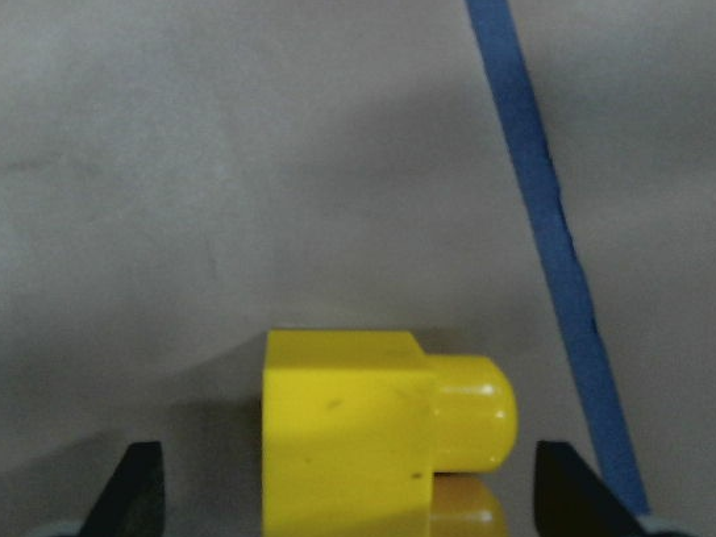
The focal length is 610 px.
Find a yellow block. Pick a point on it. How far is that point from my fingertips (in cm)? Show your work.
Where the fingertips would meet: at (353, 450), depth ≈ 16.0 cm
Yellow block: at (363, 441), depth ≈ 13.2 cm
Ahead = object depth − fingertip depth = 13.2 − 16.0 = -2.8 cm
Right of the fingertips ≈ 0.0 cm
Down from the fingertips ≈ -1.2 cm
Total distance = √(ahead² + right² + down²) = √((-2.8)² + 0.0² + (-1.2)²) = 3.0 cm
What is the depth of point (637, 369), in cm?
16.6
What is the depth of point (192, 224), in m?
0.159
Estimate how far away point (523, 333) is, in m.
0.164
